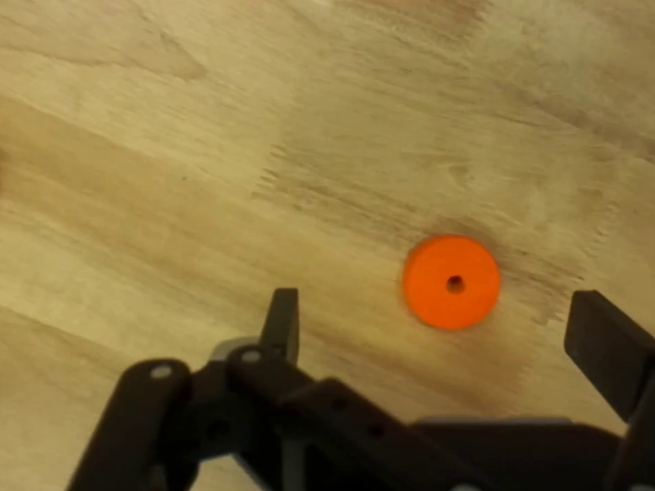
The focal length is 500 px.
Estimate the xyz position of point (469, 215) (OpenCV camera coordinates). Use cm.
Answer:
(5.6, -1.2, 19.8)

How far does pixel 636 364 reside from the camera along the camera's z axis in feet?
0.40

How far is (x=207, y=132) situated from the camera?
19.1 cm

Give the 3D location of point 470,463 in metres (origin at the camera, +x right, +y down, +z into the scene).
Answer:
(0.024, 0.036, 0.083)

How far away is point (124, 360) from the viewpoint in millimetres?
203

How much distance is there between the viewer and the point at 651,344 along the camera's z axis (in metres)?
0.12

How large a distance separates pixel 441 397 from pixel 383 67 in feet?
0.44

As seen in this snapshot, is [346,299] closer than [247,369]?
No

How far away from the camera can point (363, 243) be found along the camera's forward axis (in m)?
0.20

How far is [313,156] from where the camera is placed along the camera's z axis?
193 mm

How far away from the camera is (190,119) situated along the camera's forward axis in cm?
19.0

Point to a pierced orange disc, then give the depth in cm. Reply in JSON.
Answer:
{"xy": [442, 276], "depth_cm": 19.1}

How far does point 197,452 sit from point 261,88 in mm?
129

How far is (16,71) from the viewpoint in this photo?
0.610 ft

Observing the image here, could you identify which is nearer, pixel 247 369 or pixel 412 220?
pixel 247 369

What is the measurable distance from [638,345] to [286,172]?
0.419ft

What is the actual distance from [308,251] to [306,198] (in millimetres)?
21
